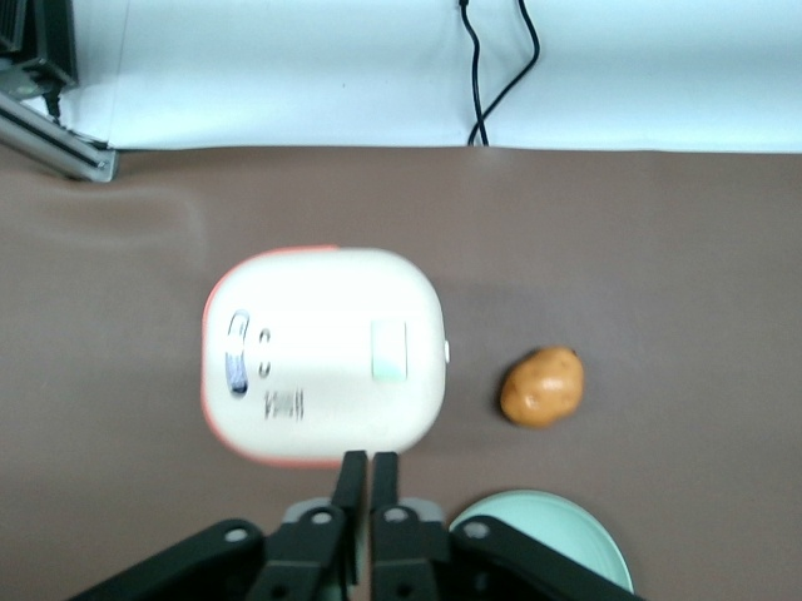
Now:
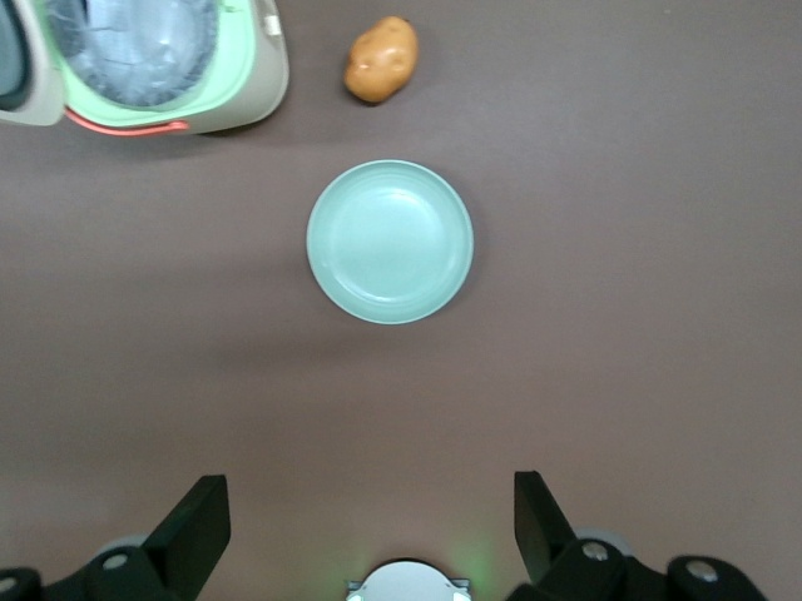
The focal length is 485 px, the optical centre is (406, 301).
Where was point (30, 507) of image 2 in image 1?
out of view
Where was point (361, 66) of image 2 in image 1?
[527, 398]
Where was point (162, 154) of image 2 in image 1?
hidden
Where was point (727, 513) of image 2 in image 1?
out of view
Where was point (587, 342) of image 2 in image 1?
out of view
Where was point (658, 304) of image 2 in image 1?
out of view
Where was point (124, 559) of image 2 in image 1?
on the gripper
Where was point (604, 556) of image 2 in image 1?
on the gripper
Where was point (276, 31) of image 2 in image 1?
[448, 358]
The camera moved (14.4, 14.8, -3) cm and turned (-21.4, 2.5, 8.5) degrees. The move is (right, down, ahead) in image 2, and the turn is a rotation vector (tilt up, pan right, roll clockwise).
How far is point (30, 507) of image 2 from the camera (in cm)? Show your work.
Same point in image 1: out of view, so can't triangulate
Depth ~ 71.8 cm
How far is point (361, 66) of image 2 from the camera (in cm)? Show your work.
Same point in image 1: (527, 398)
Lens distortion: small
Without the rotation = (527, 398) rotated by (21.4, -2.5, -8.5) degrees = (504, 198)
Parallax in x = 504 - 361 = 143 px
Pixels from centre = 504 - 406 = 98 px
Depth = (focal length * move right - pixels from centre * move ahead) / parallax = (485 * 14.4 - 98 * (-3)) / 143 = (6984 - (-294)) / 143 = 7278 / 143 = 50.9 cm
